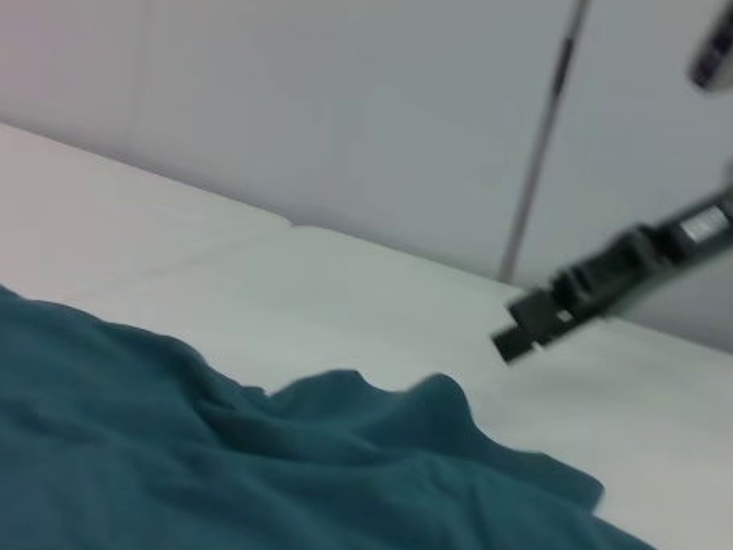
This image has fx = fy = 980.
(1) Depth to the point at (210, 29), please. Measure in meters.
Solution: 0.886 meters.
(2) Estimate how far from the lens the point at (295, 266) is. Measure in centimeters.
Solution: 75.2 centimeters.
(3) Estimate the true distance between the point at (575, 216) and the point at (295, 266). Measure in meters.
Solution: 0.234 meters.
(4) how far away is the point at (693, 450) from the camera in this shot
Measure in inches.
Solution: 22.5 inches.
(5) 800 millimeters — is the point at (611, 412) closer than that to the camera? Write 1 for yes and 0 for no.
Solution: 1
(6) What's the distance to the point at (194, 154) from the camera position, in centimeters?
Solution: 92.3 centimeters.
